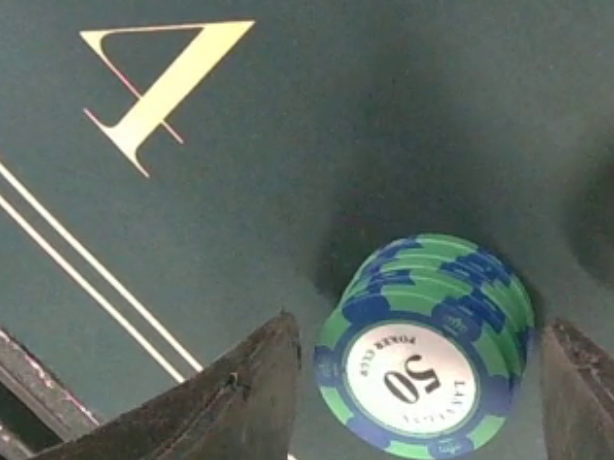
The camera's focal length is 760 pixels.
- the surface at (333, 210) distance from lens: 15.8 centimetres.
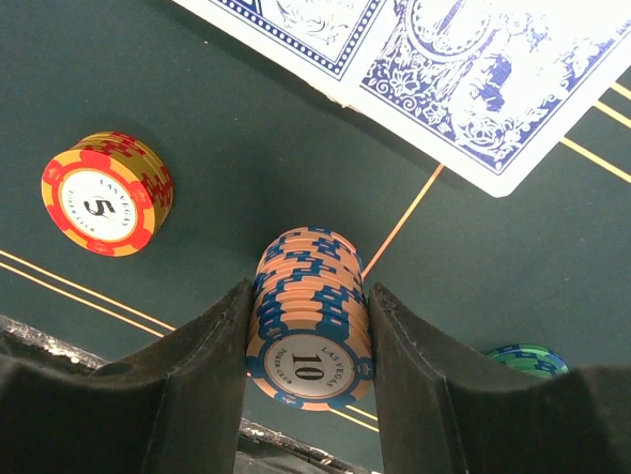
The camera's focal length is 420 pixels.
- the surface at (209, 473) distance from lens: 9.2 centimetres.
